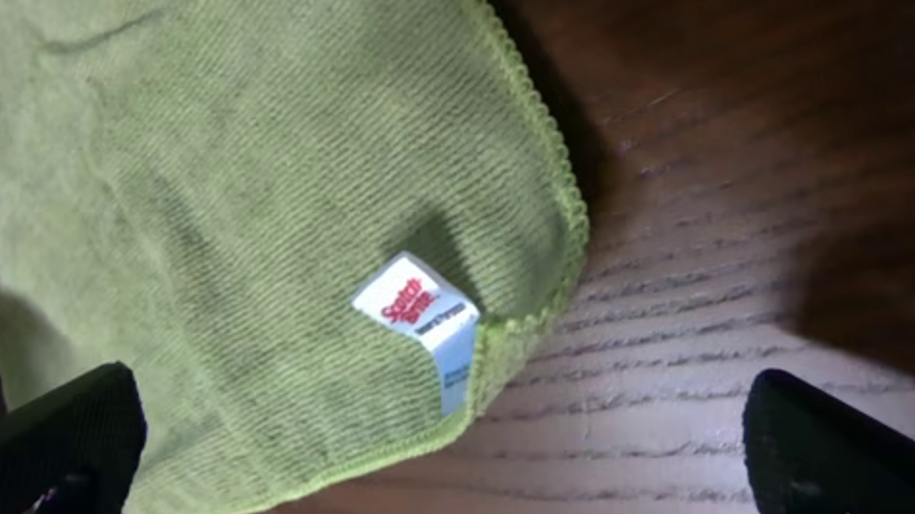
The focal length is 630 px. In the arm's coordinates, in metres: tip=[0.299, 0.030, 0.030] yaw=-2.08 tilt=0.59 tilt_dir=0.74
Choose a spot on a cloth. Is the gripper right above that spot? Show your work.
Cloth: pixel (191, 101)
Where the gripper would land: (490, 363)
Error right in the image: about -0.113 m
Error up in the image: about 0.036 m
Image right, in the arm's axes = (cos(yaw), sin(yaw)) = (cos(-2.08), sin(-2.08)) = (-0.487, -0.873)
Image up, in the arm's axes = (-sin(yaw), cos(yaw)) = (0.873, -0.487)
Move = error right * image right + error up * image up = -0.113 * (-0.487, -0.873) + 0.036 * (0.873, -0.487) = (0.086, 0.081) m
Target = tip + move = (0.299, 0.030) + (0.086, 0.081) = (0.385, 0.111) m
Distance to move = sqrt(0.086^2 + 0.081^2) = 0.118 m
Lined up (within 0.02 m)? 0.118 >= 0.02, so no
